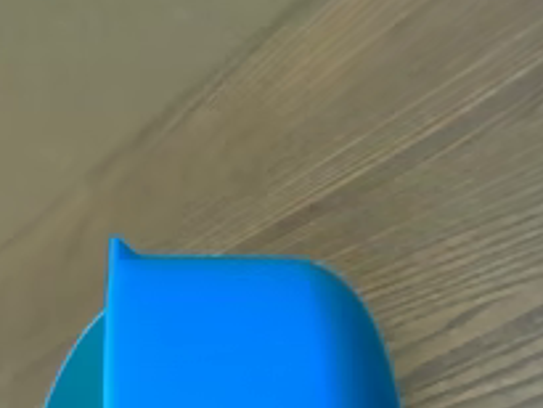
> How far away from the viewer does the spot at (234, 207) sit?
55.0 centimetres
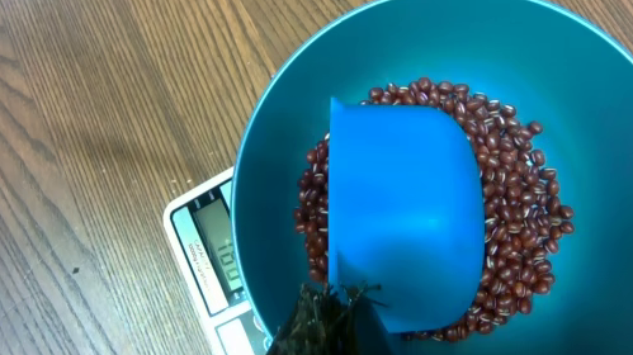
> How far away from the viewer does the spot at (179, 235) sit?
25.6 centimetres
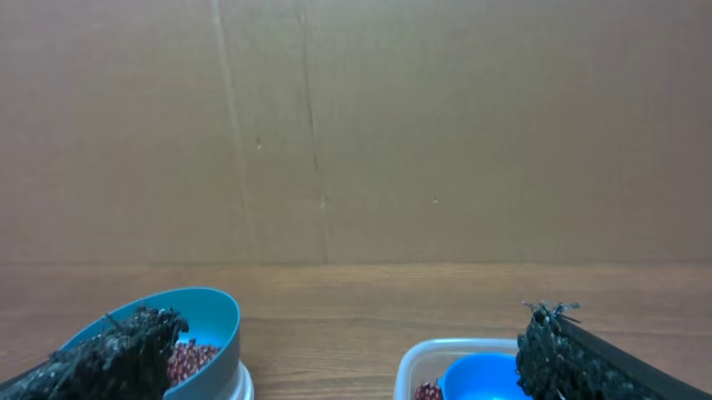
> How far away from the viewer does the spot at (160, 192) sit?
67.6 centimetres
